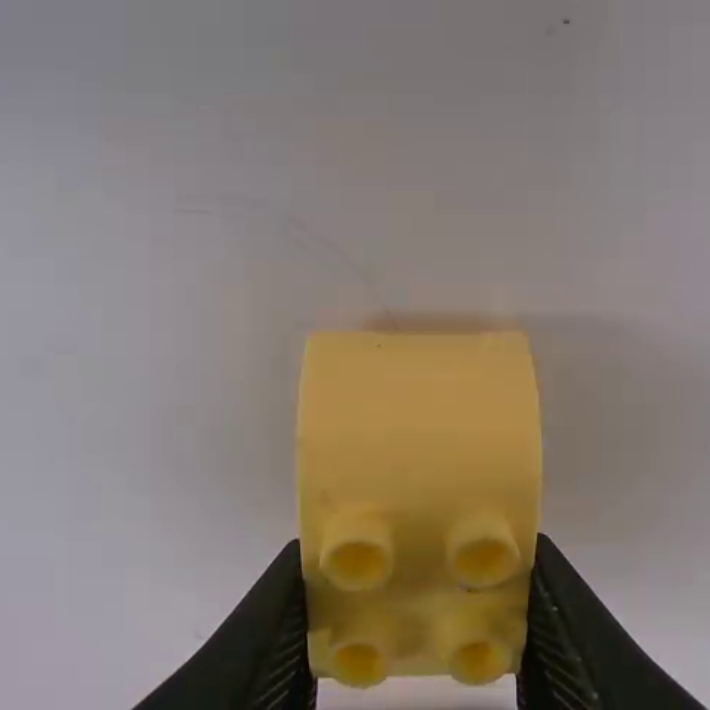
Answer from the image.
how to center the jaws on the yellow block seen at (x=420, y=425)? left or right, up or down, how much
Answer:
Needs 0.001 metres left and 0.030 metres up to point at the yellow block.
